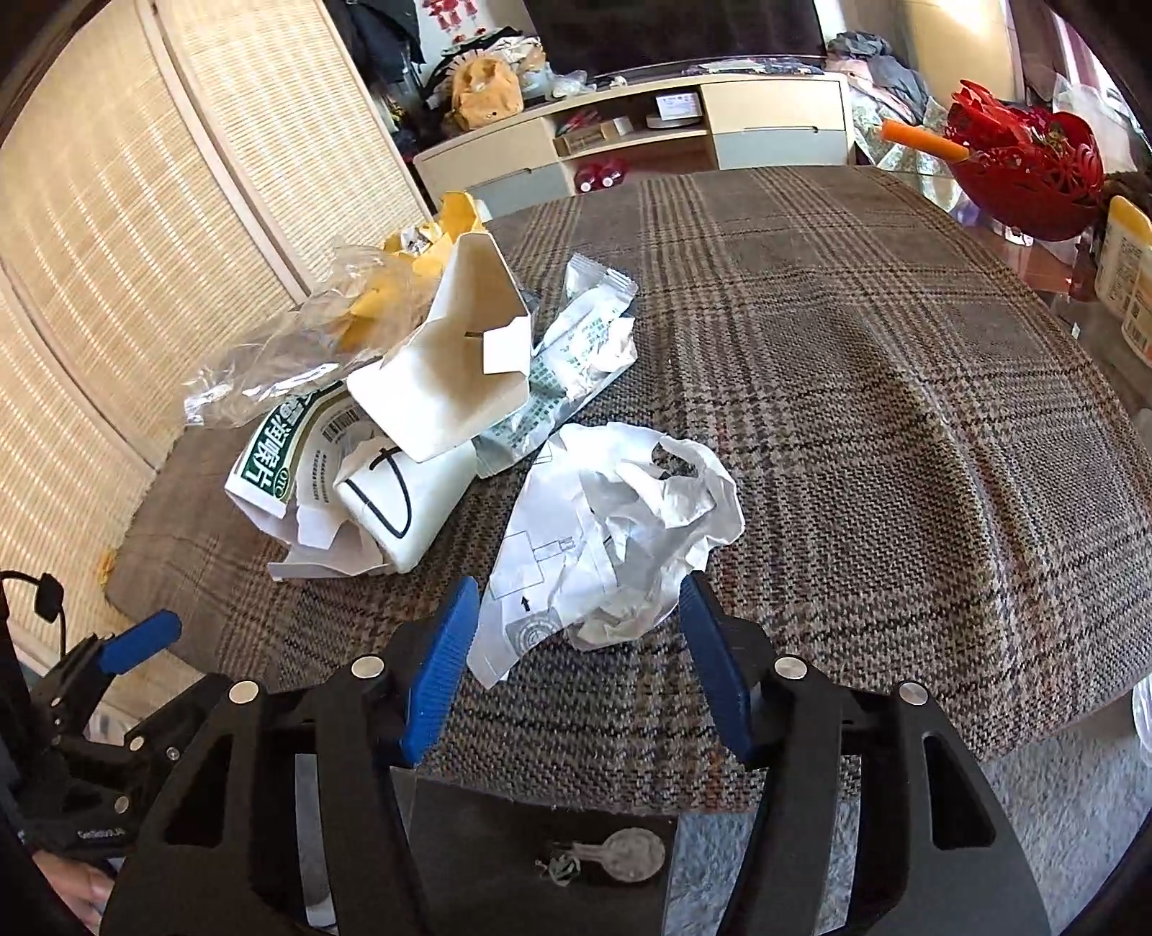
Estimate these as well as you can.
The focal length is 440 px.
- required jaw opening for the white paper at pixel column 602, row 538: 5.8 centimetres
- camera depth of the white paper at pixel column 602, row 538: 13.1 centimetres
